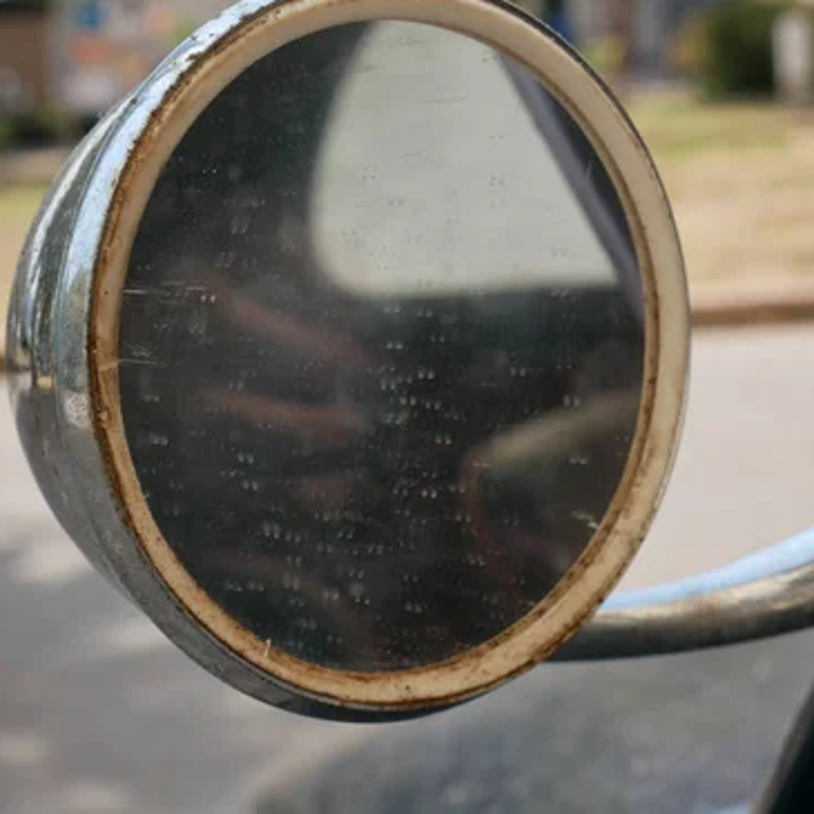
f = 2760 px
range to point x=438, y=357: 460 mm
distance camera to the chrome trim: 414 mm
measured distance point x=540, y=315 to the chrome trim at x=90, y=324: 87 mm
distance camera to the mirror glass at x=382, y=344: 454 mm
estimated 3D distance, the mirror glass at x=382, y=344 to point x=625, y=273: 44 mm
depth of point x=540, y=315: 469 mm
